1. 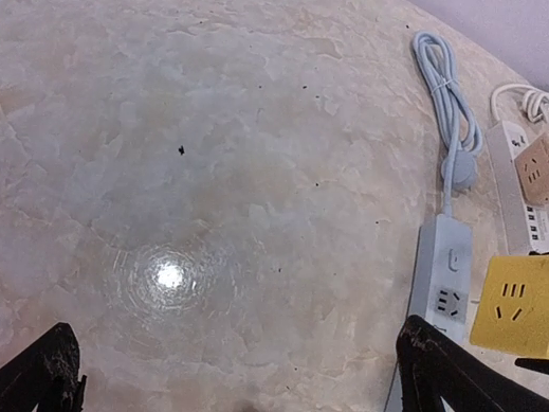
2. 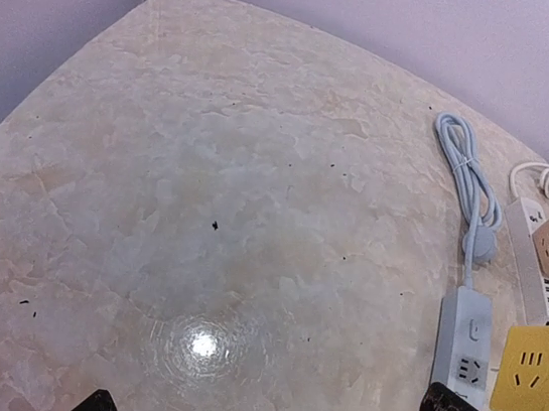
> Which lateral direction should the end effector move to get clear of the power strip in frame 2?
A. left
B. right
A.
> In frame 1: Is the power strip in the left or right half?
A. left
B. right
B.
